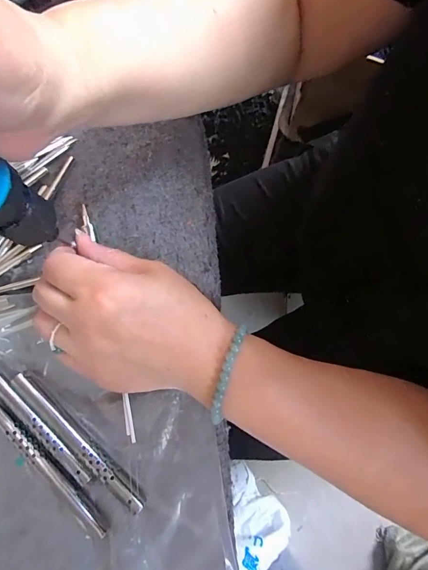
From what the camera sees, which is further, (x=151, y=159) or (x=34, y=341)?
(x=151, y=159)

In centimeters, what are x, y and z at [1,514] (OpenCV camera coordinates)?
(-13.0, 14.1, 21.9)

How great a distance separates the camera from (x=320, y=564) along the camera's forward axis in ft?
2.540

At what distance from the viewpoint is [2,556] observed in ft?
0.700

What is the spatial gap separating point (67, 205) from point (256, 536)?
0.720m

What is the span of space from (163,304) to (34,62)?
0.387ft

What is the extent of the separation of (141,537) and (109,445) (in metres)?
0.058

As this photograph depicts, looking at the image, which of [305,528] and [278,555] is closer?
[278,555]

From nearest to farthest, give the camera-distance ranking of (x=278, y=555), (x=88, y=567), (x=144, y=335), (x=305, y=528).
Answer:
(x=144, y=335)
(x=88, y=567)
(x=278, y=555)
(x=305, y=528)

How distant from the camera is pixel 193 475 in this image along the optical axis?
224 mm

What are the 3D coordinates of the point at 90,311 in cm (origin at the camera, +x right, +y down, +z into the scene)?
(-6.4, 1.4, 18.4)

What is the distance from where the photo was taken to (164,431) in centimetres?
22.7

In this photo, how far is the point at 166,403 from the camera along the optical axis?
23.3cm

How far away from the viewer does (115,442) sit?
220mm

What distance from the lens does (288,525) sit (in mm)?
729

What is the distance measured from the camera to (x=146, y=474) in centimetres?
21.8

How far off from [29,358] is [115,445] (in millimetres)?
79

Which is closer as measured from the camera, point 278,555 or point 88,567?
point 88,567

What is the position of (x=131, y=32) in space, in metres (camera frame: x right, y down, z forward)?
(-0.035, -0.108, 0.151)

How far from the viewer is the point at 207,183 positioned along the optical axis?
26.3cm

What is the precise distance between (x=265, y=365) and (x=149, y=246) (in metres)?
0.113

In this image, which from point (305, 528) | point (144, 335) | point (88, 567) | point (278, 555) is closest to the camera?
point (144, 335)
